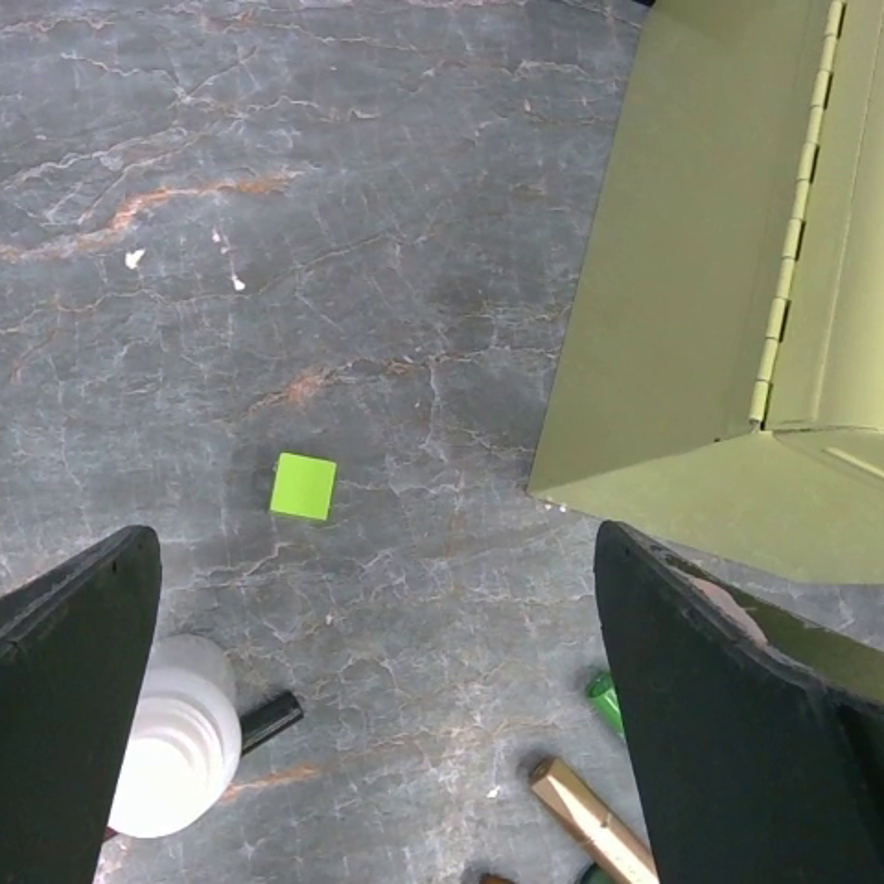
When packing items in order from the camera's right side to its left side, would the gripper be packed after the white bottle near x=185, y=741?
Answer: No
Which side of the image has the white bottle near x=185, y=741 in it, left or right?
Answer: Left
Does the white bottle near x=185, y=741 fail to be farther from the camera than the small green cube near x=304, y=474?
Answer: Yes
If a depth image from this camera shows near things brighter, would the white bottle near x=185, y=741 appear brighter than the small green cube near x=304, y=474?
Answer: Yes
